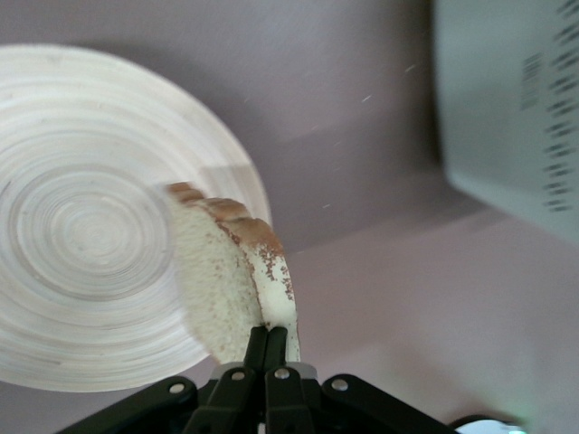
Give me the depth of pixel 143,152.
Options: 28.2 cm | 123.5 cm | 13.5 cm | 59.0 cm
28.2 cm
Depth check: which is nearer the camera, pixel 71,61 or pixel 376,297?
Options: pixel 376,297 | pixel 71,61
pixel 71,61
Am I right that pixel 492,232 is closer to the camera than pixel 248,336, or not?
Options: Yes | No
No
distance from pixel 71,61 to pixel 248,336?
Options: 51.5 cm | 21.9 cm | 33.6 cm
21.9 cm
What's the camera's distance to pixel 555,353?
Options: 53.7 cm | 31.1 cm
53.7 cm
